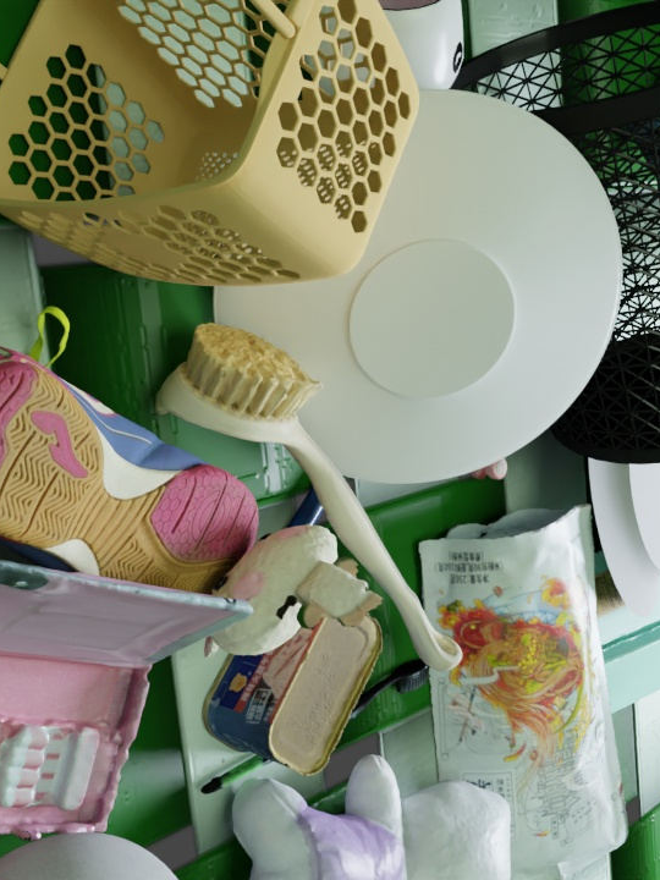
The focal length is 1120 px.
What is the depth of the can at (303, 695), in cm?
63.2
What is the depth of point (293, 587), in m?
0.549
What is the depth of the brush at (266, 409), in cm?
63.1
